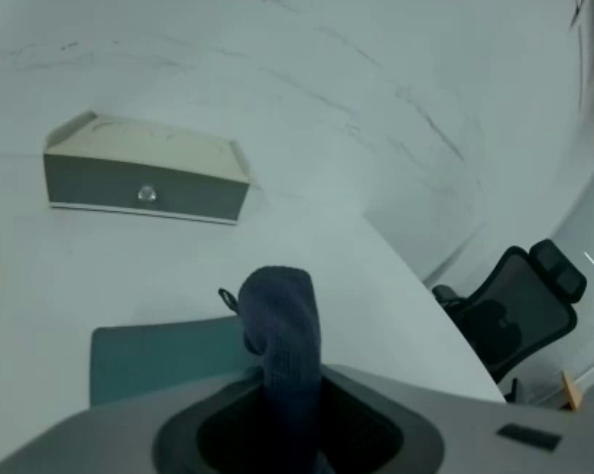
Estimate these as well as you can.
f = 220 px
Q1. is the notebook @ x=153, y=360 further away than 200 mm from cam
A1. no

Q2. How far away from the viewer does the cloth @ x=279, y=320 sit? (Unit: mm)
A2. roughly 88 mm

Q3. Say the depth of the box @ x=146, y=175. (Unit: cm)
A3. roughly 20.3 cm

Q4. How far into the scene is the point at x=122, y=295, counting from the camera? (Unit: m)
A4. roughly 0.146 m

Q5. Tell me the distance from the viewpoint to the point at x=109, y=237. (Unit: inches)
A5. roughly 7.1 in

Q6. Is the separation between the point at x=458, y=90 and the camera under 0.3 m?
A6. no

